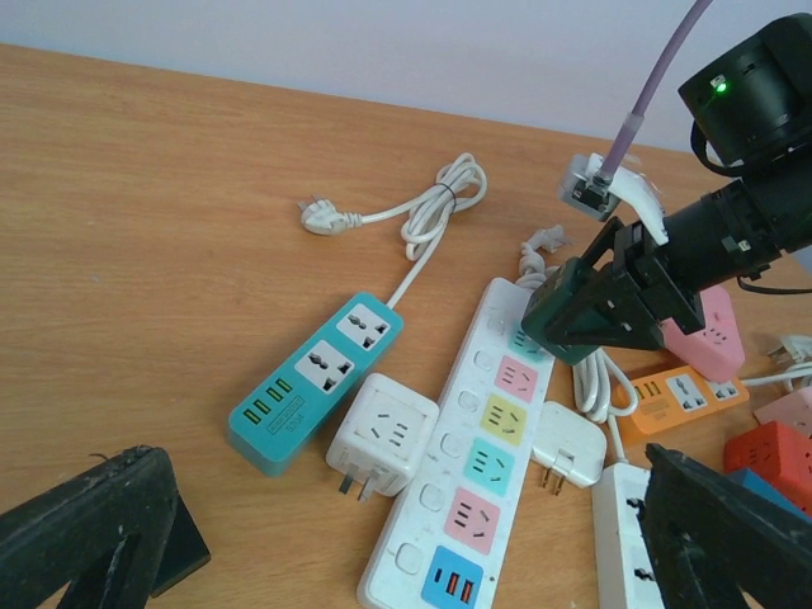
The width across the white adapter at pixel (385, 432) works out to 55 mm.
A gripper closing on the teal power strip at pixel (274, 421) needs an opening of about 49 mm.
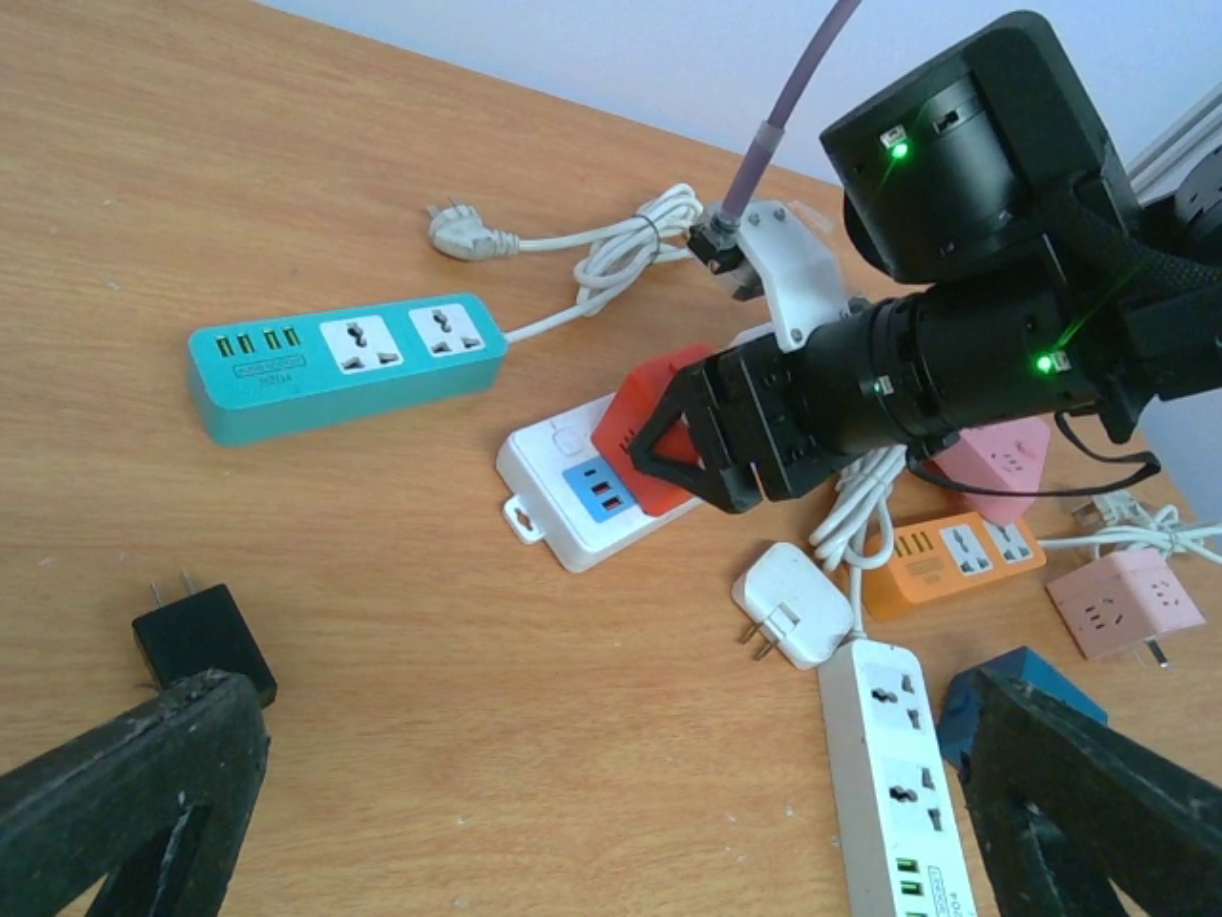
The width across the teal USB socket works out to 56 mm.
